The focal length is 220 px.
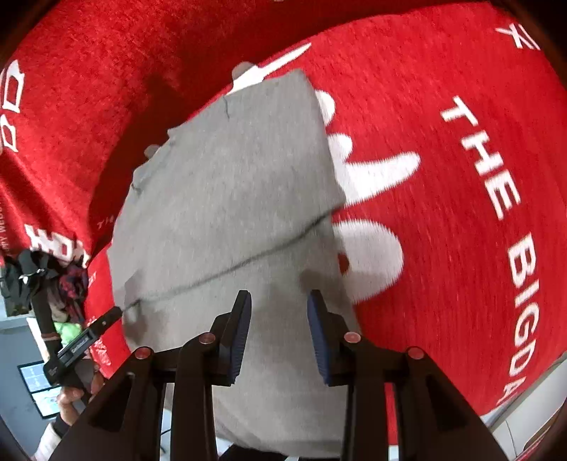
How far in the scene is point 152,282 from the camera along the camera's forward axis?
0.27m

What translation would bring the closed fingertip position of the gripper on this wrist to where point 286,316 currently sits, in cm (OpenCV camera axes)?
(0.5, 2.3, 4.1)

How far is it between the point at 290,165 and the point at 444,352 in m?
0.19

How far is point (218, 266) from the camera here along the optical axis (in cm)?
20.7

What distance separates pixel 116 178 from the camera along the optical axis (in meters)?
0.32

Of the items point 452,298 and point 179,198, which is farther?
point 179,198

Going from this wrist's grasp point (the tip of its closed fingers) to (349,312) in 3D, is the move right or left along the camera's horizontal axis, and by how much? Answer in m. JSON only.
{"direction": "right", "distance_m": 0.050}

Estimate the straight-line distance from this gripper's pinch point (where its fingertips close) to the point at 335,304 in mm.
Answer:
45

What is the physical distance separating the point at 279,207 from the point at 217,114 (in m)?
0.16

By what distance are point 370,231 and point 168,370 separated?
14.6 centimetres

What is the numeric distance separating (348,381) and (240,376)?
0.546 feet

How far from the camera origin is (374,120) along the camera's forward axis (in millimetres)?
147

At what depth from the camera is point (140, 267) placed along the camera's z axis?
29.2 centimetres

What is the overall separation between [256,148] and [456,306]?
0.703 feet

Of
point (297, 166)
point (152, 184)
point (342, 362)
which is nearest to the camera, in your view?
point (342, 362)

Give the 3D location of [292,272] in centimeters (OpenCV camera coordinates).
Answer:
(1.1, 2.4, 16.9)

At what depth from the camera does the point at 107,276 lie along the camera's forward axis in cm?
47.2

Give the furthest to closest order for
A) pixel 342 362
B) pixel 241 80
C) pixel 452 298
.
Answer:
pixel 241 80 → pixel 452 298 → pixel 342 362

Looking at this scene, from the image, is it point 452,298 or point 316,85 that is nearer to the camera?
point 452,298

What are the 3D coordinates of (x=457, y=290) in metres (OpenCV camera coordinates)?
(0.126, 0.034, 0.113)

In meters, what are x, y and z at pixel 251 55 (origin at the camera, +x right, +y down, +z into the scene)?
(-0.034, -0.240, 0.203)

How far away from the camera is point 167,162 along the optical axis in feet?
0.92

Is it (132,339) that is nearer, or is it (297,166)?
(297,166)

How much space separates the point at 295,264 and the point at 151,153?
32.3cm

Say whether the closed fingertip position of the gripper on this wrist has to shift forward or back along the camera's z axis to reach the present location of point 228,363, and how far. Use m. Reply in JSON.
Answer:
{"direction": "back", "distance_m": 0.060}

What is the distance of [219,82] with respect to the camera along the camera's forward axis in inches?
9.18

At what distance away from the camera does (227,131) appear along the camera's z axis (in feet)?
0.70
